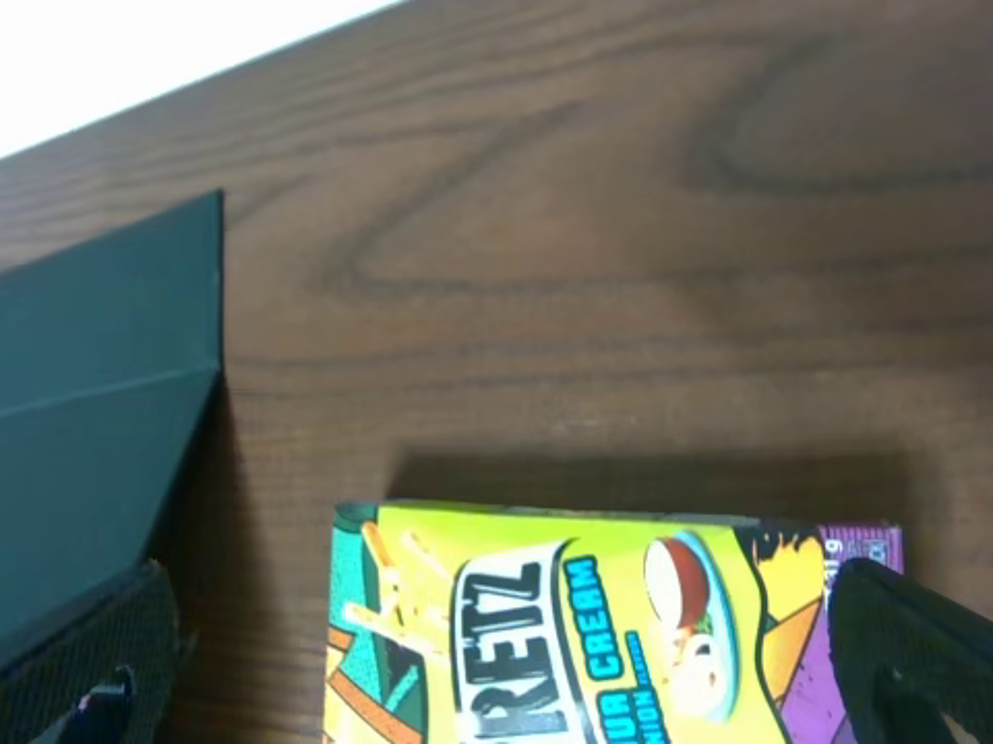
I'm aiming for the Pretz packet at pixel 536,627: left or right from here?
Right

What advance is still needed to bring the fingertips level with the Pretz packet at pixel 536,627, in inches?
Roughly 2.1 inches

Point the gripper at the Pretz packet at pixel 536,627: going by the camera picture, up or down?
Down

